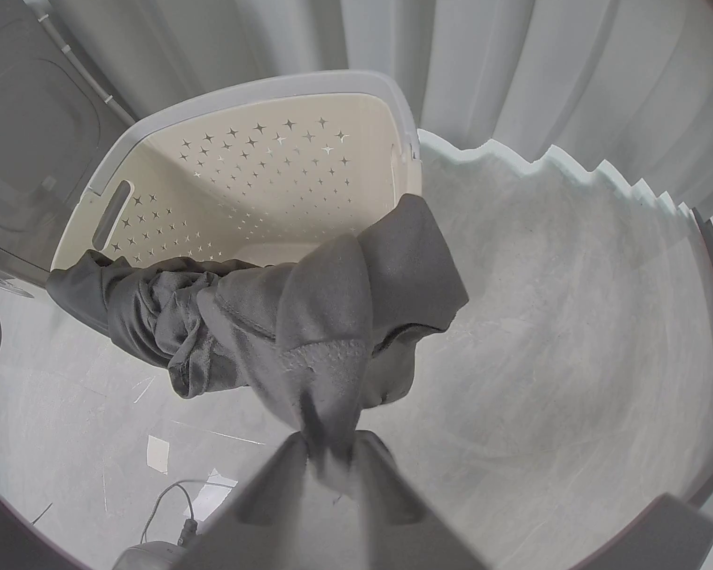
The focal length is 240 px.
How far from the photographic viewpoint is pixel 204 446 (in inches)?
15.07

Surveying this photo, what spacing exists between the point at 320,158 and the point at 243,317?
27.8 centimetres

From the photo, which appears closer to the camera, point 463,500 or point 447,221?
point 463,500

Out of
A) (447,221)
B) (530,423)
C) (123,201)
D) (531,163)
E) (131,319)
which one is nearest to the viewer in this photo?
(131,319)

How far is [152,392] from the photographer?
0.423 meters

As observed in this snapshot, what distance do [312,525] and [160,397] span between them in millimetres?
442

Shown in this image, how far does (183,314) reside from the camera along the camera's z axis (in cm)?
13.3

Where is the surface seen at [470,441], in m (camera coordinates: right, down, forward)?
(0.219, 0.281, 0.381)

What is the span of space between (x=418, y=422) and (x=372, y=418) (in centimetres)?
8.5

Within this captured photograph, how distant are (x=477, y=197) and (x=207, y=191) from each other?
60.1 cm

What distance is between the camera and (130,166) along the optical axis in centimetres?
24.0

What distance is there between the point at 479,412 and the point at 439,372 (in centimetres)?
11.0

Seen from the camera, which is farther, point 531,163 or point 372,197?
point 531,163

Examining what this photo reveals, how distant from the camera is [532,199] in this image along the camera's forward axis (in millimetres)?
573

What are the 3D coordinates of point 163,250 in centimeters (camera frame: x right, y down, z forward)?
(-30.9, -6.3, 32.0)

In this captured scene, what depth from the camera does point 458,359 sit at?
0.438 metres

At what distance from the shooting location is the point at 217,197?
1.261 feet

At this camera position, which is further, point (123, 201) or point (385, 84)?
point (123, 201)

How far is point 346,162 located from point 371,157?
43 millimetres

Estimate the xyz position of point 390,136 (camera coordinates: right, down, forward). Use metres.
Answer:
(0.035, -0.141, 0.215)

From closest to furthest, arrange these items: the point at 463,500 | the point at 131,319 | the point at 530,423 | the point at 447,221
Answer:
the point at 131,319 → the point at 463,500 → the point at 530,423 → the point at 447,221

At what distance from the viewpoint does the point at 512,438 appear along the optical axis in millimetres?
377

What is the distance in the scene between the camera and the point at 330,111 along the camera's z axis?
24.3cm
